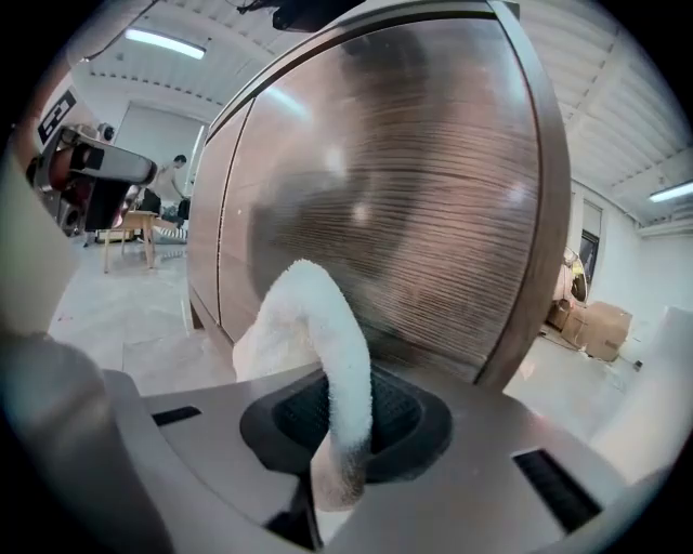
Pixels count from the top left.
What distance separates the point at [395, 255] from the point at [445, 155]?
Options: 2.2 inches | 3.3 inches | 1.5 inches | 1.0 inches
3.3 inches
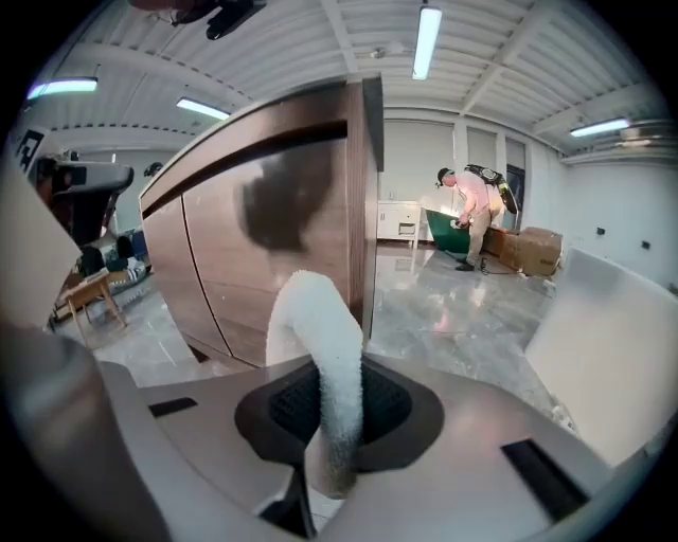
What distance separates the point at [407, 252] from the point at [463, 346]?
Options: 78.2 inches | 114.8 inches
78.2 inches
